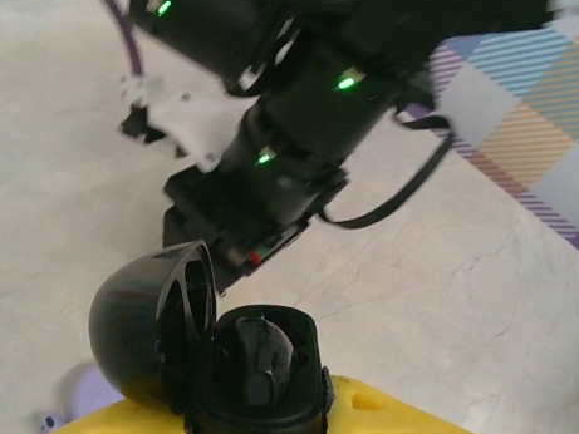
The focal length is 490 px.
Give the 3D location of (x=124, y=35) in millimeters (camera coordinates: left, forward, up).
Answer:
(90, 265, 100)

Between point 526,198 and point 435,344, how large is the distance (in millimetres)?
382

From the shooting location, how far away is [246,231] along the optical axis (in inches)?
10.55

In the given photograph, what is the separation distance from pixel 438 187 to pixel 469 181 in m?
0.06

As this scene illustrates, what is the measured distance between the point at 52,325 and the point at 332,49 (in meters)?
0.23

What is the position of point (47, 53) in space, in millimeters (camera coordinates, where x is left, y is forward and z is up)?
(238, 468, 161)

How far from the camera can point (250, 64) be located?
8.40 inches

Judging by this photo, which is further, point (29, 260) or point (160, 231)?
point (160, 231)

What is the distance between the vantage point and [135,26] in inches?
8.32

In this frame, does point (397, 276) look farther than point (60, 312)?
Yes

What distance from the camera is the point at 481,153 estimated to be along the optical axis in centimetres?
72.6

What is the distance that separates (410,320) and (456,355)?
4.7 cm

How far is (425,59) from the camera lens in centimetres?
19.0

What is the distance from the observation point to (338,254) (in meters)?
0.45

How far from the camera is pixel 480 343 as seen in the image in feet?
1.46

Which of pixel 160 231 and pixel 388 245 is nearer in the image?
pixel 160 231

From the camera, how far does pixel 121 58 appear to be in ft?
1.67
